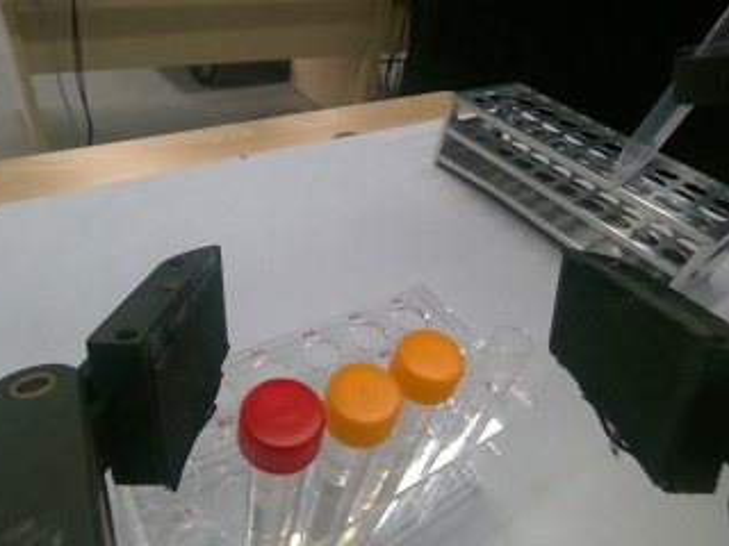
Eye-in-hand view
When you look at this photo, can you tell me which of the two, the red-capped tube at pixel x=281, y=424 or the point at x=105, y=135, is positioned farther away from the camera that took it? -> The point at x=105, y=135.
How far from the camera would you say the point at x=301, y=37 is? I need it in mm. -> Approximately 1688 millimetres.
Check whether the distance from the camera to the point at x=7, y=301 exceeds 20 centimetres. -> Yes.
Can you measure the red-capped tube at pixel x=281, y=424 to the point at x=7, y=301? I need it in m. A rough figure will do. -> Approximately 0.25 metres.
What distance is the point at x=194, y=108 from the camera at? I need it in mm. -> Approximately 2002 millimetres.
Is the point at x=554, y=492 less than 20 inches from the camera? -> Yes.
